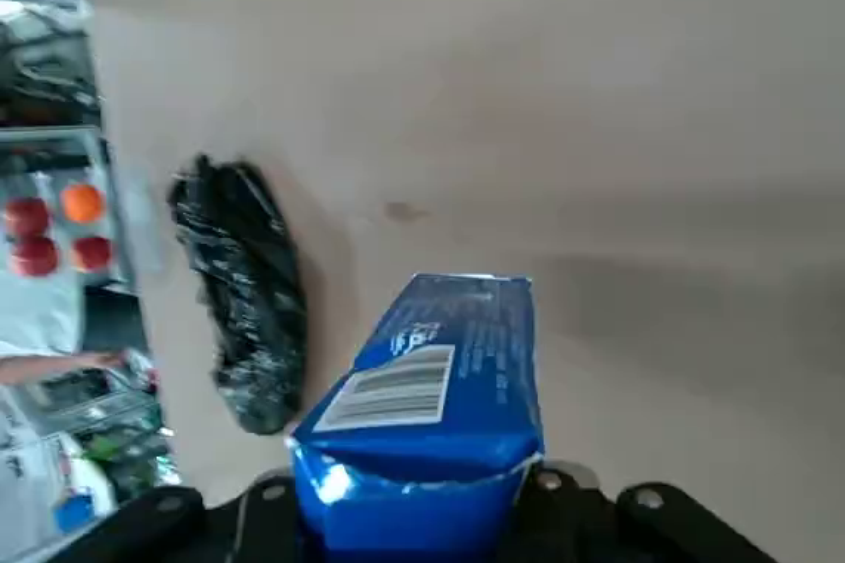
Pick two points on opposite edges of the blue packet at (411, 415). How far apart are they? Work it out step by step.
Actual span ≈ 4.4 cm
Endpoints: (306, 415), (539, 415)
Span in pixels = 539 - 306 = 233 px
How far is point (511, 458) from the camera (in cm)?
9.9
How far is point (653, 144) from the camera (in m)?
0.40
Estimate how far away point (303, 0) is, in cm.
65.8
